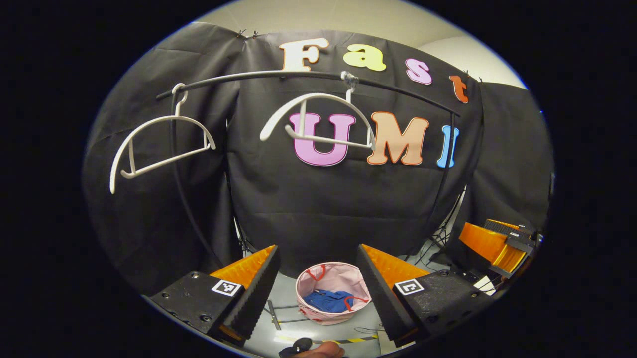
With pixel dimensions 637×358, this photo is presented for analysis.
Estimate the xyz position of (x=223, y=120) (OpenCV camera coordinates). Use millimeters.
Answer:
(-443, -326, 597)

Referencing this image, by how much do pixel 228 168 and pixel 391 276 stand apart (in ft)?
2.795

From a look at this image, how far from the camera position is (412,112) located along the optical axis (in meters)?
0.664

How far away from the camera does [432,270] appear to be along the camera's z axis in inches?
40.00

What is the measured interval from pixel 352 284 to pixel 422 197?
713 mm

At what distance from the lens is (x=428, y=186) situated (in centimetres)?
77.8

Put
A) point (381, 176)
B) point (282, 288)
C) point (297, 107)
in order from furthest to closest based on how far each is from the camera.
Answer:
point (282, 288) > point (381, 176) > point (297, 107)

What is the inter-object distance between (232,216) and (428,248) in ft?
5.581

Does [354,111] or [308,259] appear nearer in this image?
[354,111]

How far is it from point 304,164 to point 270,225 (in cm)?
45.5

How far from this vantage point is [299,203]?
32.87 inches

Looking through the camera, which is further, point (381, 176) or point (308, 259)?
point (308, 259)

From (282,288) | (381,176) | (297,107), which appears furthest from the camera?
(282,288)

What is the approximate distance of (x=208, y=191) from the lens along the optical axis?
61.8cm

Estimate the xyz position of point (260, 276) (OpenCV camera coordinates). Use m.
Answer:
(-0.042, 0.078, 0.090)

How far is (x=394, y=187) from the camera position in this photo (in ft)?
2.658

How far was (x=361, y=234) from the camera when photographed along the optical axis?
0.902 metres

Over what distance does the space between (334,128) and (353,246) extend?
2.682ft

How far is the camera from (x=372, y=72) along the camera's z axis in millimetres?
598

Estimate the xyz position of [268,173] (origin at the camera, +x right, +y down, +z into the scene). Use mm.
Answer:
(-250, -47, 777)

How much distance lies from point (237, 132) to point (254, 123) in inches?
3.84

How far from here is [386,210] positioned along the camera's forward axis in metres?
0.841

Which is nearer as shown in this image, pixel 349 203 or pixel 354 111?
pixel 354 111
